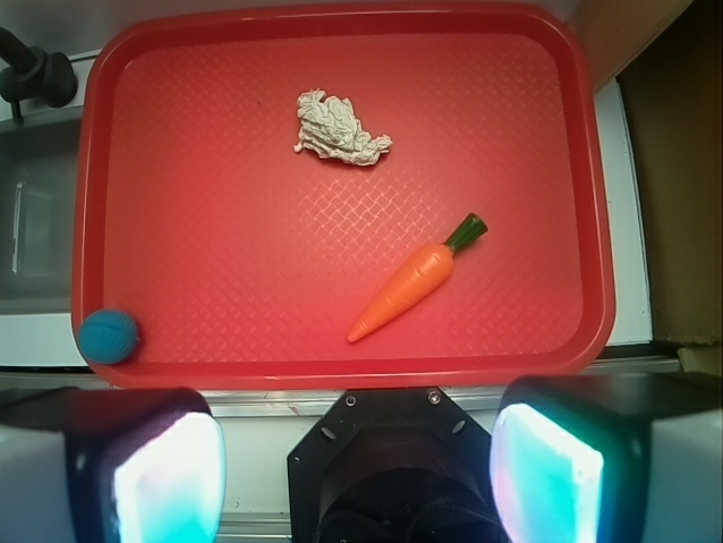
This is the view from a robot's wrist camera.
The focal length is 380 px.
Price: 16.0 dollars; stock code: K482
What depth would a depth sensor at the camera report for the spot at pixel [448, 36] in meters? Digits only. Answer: 0.305
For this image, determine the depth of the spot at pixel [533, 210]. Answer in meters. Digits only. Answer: 0.292
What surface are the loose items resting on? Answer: A red textured tray
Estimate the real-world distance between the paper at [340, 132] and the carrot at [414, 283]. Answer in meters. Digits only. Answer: 0.126
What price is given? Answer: The price given is 16.0 dollars.
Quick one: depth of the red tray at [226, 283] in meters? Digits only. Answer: 0.280
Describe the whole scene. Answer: A red tray with a textured surface fills most of the view, with a crumpled off-white item near the top, an orange carrot with a green top to the right of the middle, and a blue ball at the lower left corner. A grey basin and a dark faucet are at the left, and a brown surface is at the right. Dark gripper parts with glowing bluish-white areas show along the bottom.
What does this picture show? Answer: A red tray seen from above holds an orange carrot, a crumpled off-white piece of what looks like paper, and a blue ball, with parts of a gripper at the bottom edge.
